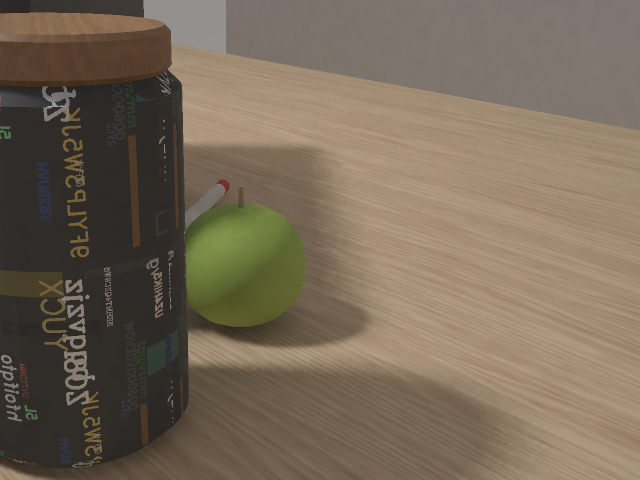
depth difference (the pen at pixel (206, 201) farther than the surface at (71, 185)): 30.6cm.
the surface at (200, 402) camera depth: 33.2cm.
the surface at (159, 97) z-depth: 26.3cm.
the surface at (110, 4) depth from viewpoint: 49.7cm.
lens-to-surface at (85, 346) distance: 26.9cm.
